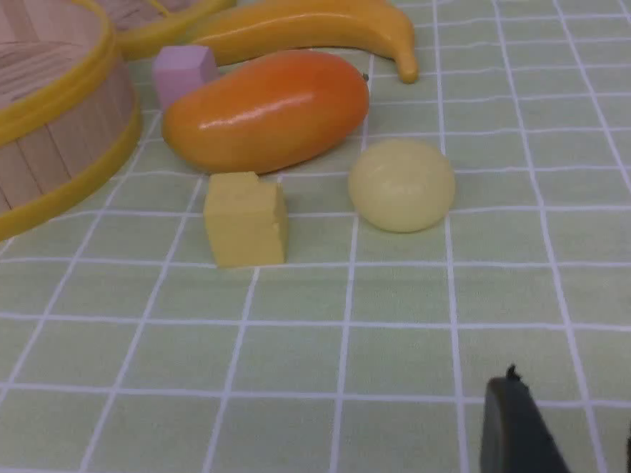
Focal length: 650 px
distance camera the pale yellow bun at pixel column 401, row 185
Depth: 0.321 metres.
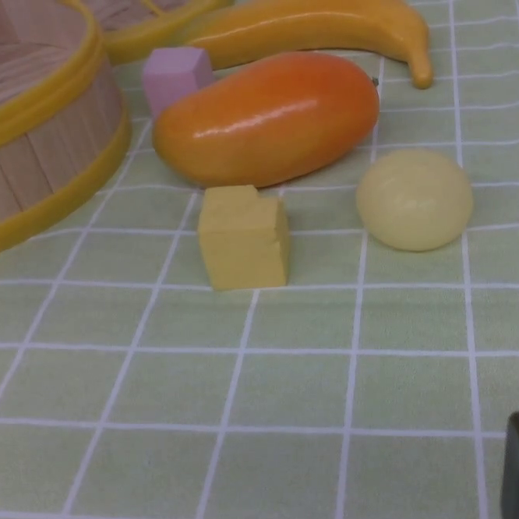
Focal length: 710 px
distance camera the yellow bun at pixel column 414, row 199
Depth: 0.320 metres.
